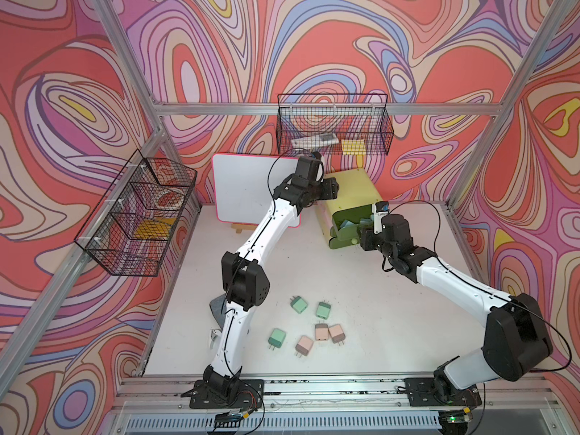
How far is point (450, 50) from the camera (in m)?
0.80
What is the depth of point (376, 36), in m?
0.78
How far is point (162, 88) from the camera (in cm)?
86.6
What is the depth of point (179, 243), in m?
1.11
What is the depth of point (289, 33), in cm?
77.3
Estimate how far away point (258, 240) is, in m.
0.59
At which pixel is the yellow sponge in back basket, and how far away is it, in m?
(359, 146), 0.927 m
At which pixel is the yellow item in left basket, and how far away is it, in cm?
(146, 228), 72.7 cm
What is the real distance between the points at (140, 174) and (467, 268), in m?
1.18
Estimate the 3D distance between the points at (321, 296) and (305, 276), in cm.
10.5
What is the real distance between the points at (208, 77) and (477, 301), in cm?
95.6
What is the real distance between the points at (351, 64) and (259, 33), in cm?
28.8
